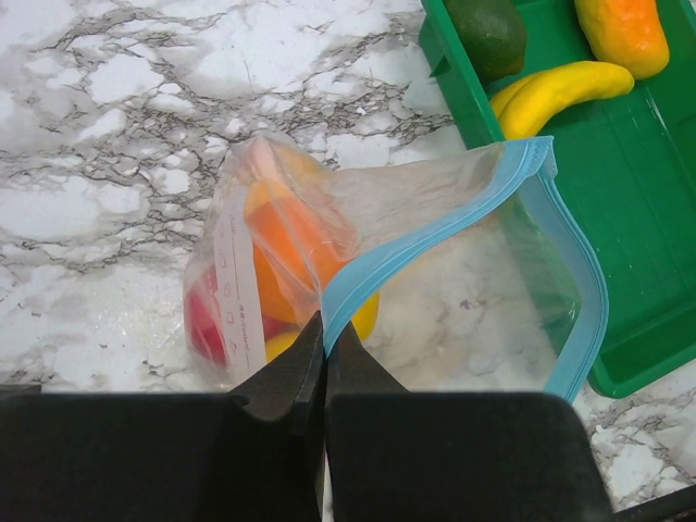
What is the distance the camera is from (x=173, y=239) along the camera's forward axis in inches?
13.43

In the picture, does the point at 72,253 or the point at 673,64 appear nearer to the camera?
the point at 72,253

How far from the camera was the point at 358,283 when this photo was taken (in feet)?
0.388

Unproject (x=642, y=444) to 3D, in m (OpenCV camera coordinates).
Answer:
(0.268, 0.164, 0.388)

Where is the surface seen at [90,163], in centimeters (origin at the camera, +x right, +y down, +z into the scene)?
(-20.9, -8.2, 33.8)

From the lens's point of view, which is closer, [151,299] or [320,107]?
[151,299]

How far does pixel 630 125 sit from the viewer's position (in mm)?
428

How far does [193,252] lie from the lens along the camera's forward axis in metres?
0.342

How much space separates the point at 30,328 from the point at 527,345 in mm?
404

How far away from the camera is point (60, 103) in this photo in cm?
34.0

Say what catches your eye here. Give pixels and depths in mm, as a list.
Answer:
- light blue zipper (436, 234): 124 mm

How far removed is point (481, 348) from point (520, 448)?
0.362 meters

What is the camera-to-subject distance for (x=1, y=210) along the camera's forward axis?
0.322 meters

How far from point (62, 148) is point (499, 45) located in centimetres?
36.4

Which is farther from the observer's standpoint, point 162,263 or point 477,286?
point 477,286

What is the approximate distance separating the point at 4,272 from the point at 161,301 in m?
0.115

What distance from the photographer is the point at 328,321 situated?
12.0 cm

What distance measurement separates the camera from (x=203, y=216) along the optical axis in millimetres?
347
